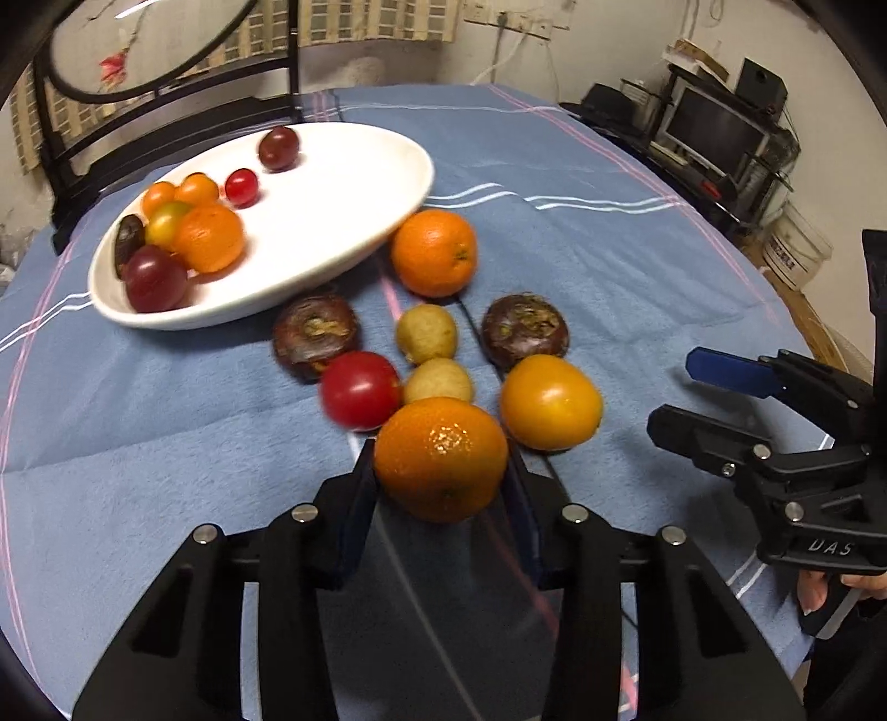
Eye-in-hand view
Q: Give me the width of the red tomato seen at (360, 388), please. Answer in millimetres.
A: 30 mm
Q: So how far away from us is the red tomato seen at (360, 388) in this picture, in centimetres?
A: 11.7 cm
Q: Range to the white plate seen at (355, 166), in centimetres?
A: 24.2 cm
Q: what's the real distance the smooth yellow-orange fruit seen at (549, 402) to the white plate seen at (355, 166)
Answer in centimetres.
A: 24.4 cm
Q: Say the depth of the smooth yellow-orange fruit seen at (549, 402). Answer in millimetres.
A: 113 mm
